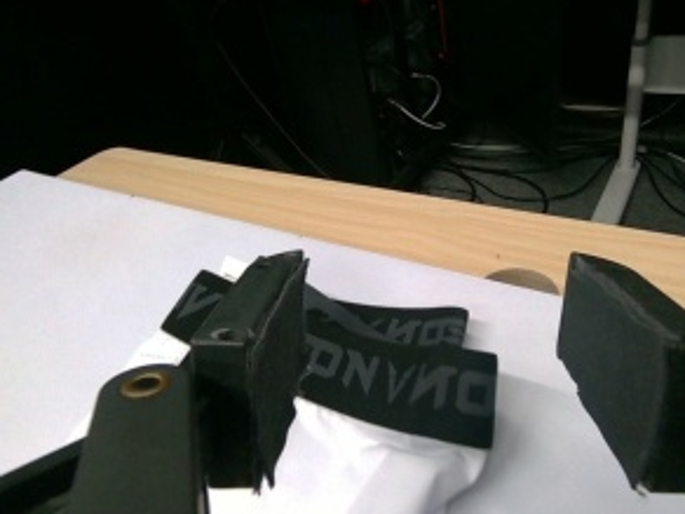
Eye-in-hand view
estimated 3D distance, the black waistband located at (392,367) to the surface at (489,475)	5.6 centimetres
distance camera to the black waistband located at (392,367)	21.3 centimetres
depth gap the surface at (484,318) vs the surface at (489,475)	6.4 centimetres
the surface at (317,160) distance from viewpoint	152.9 centimetres
